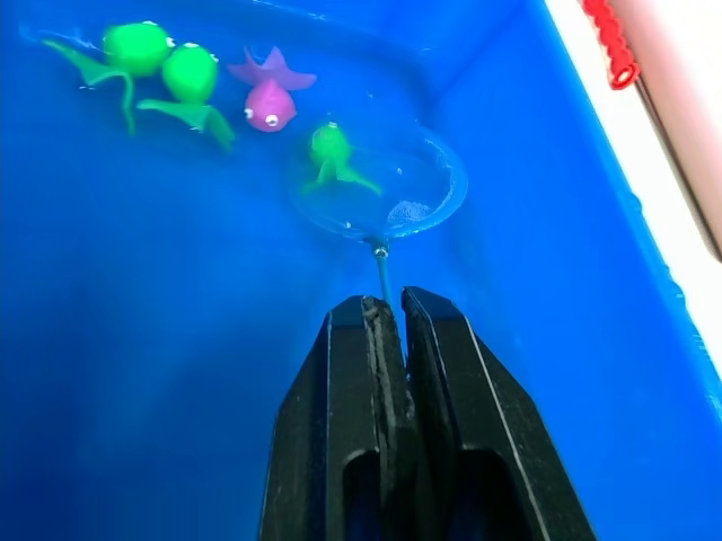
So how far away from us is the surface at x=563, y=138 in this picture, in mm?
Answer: approx. 165 millimeters
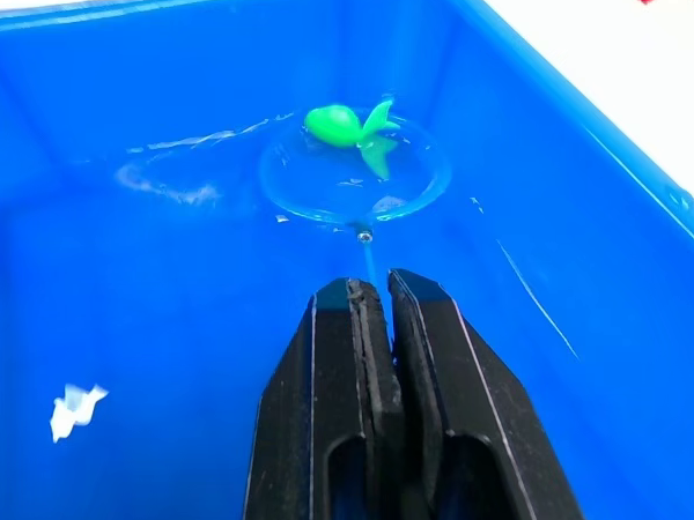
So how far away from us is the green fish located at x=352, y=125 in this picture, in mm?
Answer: approx. 194 millimeters
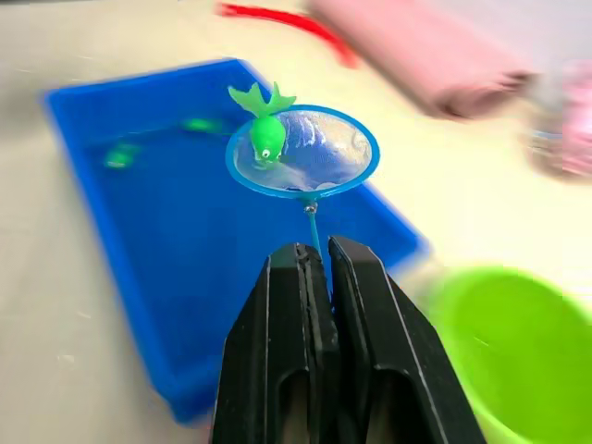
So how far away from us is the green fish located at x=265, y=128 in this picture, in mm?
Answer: approx. 187 millimeters
